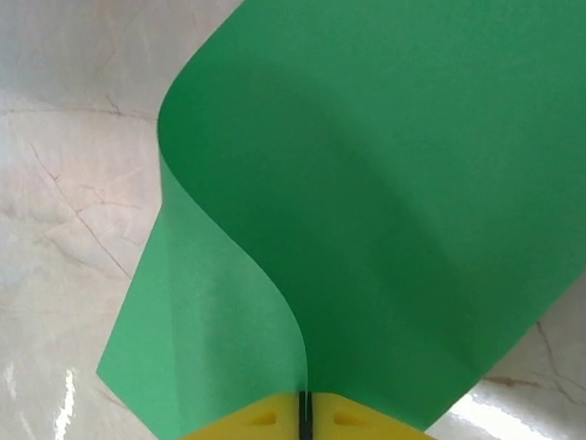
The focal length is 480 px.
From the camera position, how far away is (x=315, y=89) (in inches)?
4.35

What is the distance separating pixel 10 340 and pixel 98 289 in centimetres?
6.6

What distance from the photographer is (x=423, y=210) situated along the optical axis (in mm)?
101

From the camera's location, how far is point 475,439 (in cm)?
10.5

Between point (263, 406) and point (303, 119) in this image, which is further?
point (303, 119)

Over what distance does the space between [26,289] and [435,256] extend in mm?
158

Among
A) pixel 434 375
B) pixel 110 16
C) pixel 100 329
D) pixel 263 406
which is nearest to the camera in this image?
pixel 263 406

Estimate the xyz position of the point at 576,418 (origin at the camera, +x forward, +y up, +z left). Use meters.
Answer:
(0.094, -0.040, -0.058)

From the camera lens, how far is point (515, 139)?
9.1 cm

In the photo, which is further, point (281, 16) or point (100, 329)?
point (100, 329)

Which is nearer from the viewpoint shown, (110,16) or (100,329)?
(110,16)

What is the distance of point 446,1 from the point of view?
94mm

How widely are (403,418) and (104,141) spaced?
118 mm

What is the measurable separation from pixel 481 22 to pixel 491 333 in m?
0.062

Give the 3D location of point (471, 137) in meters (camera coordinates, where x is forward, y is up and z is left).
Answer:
(0.095, 0.016, -0.035)

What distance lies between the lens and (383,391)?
11.0cm

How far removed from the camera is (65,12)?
5.93 inches

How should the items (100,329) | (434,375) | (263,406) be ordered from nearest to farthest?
(263,406), (434,375), (100,329)

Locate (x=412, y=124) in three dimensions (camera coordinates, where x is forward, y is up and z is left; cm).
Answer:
(10.1, 2.0, -2.5)

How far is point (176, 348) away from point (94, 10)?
10.4 centimetres

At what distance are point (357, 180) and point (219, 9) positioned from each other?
0.057m

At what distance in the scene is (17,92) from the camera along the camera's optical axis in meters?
0.168

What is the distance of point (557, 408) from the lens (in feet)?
0.315
